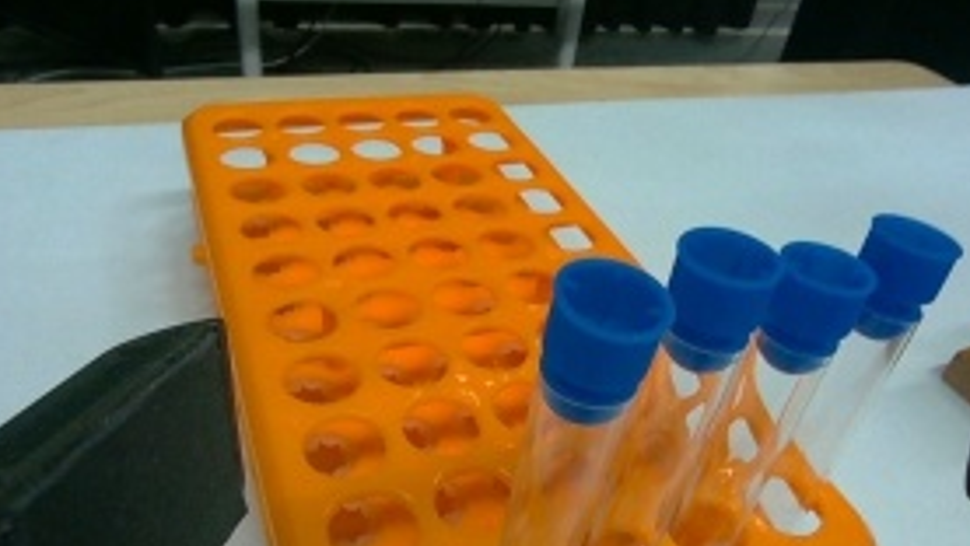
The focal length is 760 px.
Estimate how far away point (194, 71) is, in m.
1.803
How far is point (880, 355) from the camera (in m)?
0.147
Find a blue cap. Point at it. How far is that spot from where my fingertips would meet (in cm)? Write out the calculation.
Where the fingertips would meet: at (597, 373), depth: about 11.4 cm
Blue cap: at (611, 302), depth: about 10.4 cm
Ahead = object depth - fingertip depth = 10.4 - 11.4 = -1.0 cm
Right of the fingertips: about 0.1 cm
Down from the fingertips: about -1.0 cm
Distance = sqrt(ahead^2 + right^2 + down^2) = sqrt((-1.0)^2 + 0.1^2 + (-1.0)^2) = 1.4 cm
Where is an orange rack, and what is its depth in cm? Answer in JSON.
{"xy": [393, 222], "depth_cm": 24.0}
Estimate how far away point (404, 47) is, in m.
2.110
